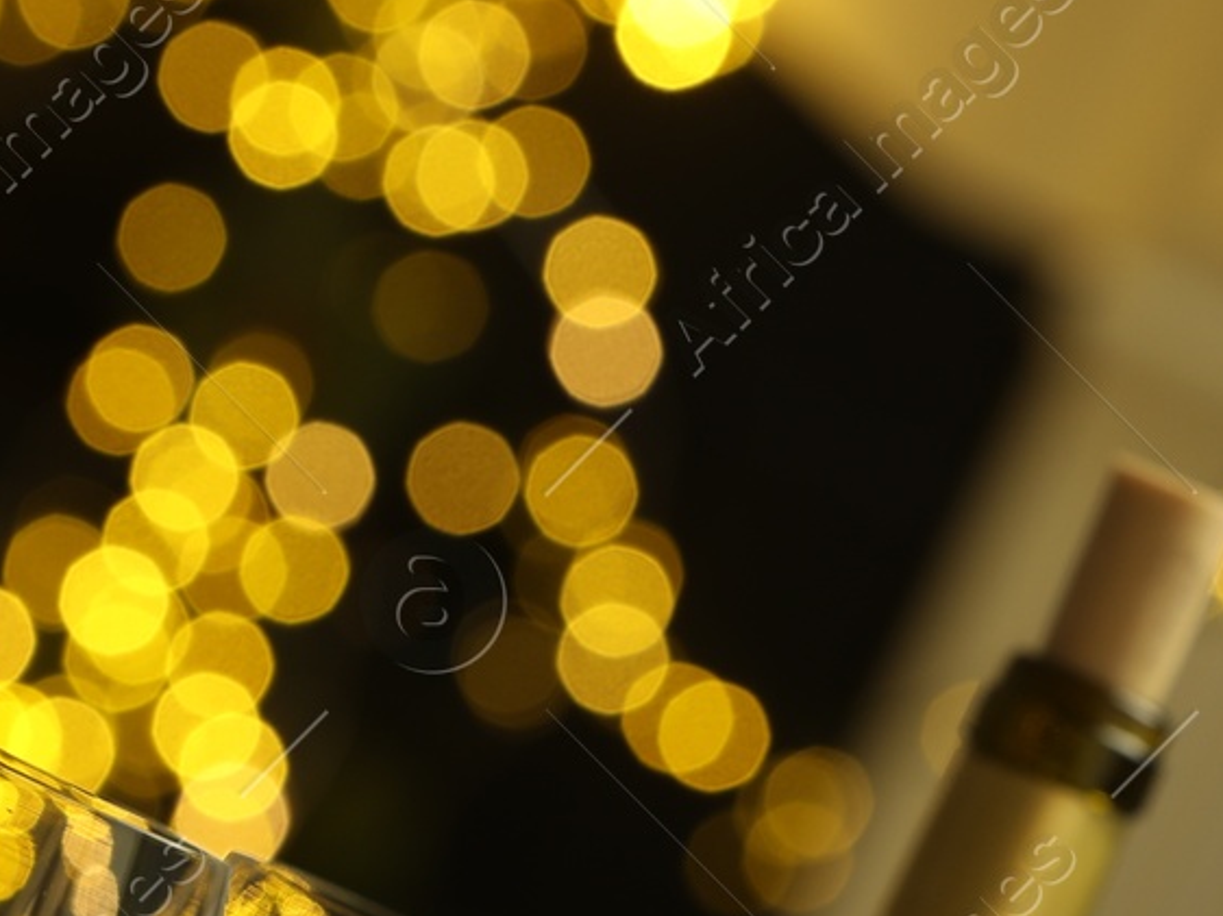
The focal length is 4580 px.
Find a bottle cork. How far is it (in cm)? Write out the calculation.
Position in the image: (1141, 579)
Opposite edges: (1104, 684), (1180, 484)
Size in pixels = sqrt((1180 - 1104)**2 + (684 - 484)**2) = 214 px
True size ~ 3.2 cm
Distance = focal length * true size / size in pixels = 4580 * 3.2 / 214 = 68.5 cm
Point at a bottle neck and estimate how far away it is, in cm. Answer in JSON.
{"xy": [1006, 869], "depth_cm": 67.5}
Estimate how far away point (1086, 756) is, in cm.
67.9
